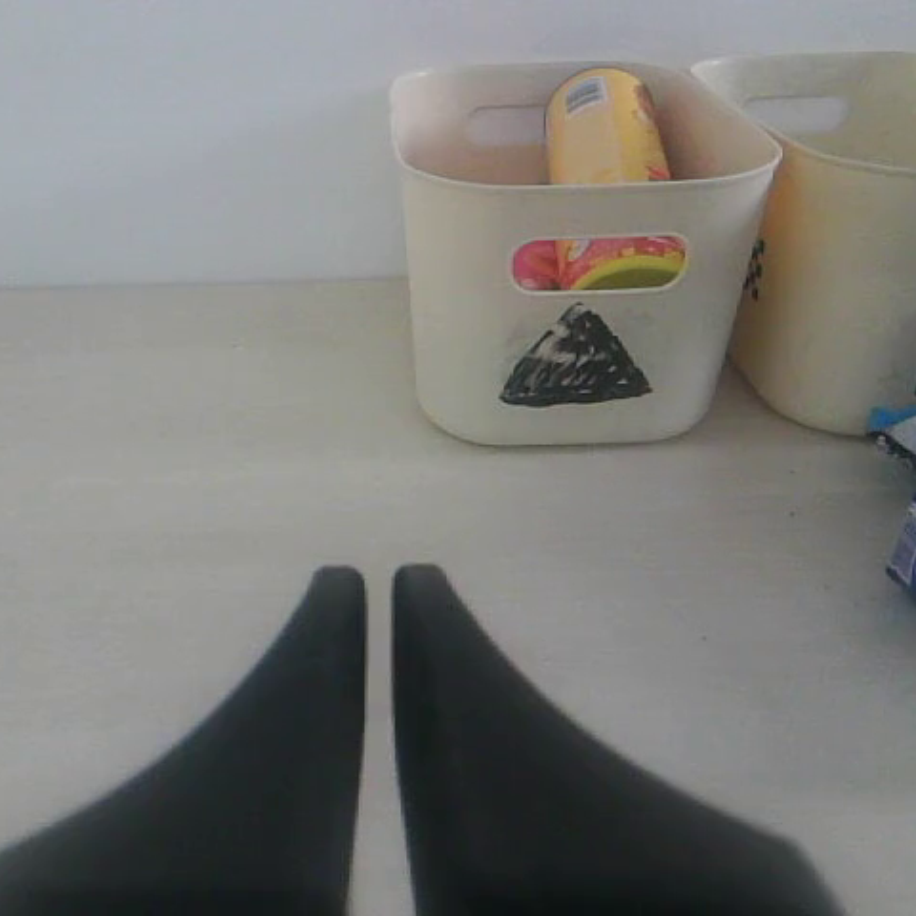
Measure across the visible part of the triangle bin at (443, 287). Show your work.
Real size ≈ 15.9 cm
Edge pixels: (407, 254), (749, 254)
Size in the image = 749 - 407 = 342 px
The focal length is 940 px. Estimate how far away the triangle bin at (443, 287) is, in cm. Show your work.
Depth = focal length * real size / size in the image = 940 * 15.9 / 342 = 43.7 cm
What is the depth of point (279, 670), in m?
0.089
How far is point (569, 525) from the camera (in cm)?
44.3
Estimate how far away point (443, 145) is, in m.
0.630
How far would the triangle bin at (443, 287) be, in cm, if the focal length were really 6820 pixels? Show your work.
Depth = focal length * real size / size in the image = 6820 * 15.9 / 342 = 317.1 cm
